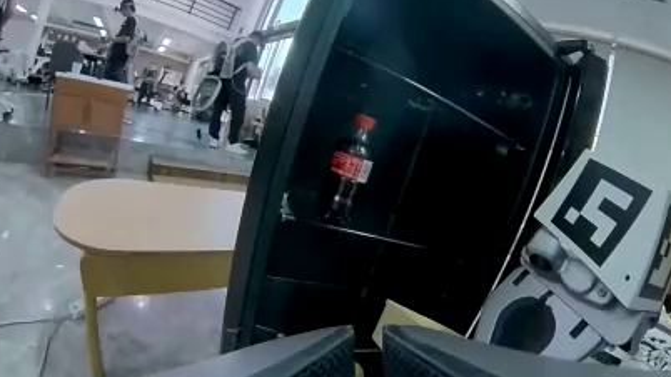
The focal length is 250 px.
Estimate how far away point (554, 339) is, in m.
0.141
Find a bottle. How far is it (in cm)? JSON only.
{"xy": [349, 165], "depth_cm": 33.1}
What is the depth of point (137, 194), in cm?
62.9
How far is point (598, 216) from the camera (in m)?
0.125
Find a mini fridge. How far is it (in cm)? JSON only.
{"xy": [409, 39], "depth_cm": 28.8}
